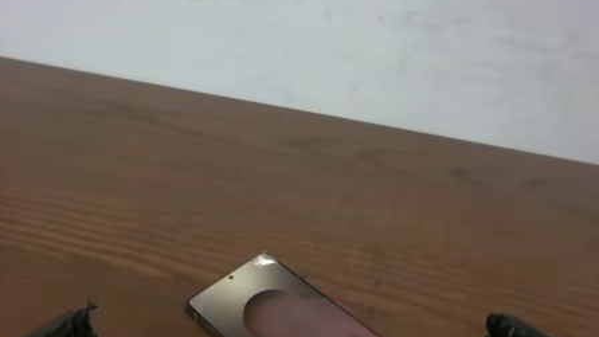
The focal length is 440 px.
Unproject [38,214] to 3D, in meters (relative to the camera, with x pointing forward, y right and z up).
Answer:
(0.360, -0.216, -0.038)

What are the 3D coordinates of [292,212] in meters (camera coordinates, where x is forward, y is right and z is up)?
(0.414, -0.007, -0.042)

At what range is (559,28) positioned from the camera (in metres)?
0.544

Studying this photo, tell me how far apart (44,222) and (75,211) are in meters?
0.025

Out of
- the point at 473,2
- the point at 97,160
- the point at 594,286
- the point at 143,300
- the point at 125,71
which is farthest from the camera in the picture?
the point at 125,71

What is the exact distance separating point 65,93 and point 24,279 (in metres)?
0.335

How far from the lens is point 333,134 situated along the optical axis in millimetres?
576

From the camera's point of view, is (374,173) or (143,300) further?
(374,173)

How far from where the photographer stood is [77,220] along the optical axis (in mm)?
360

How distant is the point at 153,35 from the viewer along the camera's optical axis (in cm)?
59.6

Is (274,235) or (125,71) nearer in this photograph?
(274,235)

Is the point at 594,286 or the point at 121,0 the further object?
the point at 121,0

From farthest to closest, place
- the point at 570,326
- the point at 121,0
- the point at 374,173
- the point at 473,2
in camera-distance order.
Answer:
the point at 121,0, the point at 473,2, the point at 374,173, the point at 570,326

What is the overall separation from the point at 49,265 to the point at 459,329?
12.03 inches

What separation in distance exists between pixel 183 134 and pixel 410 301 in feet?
1.046

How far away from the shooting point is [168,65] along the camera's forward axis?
61.3cm

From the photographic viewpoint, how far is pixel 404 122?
0.622 meters

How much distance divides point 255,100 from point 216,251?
0.320 metres

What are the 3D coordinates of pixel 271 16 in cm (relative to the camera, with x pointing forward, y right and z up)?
(56.9, -3.5, 19.5)

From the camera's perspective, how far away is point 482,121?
0.611 metres

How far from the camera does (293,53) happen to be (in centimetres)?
59.0

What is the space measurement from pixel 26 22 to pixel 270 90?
1.138 feet

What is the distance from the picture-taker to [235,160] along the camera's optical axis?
0.480m
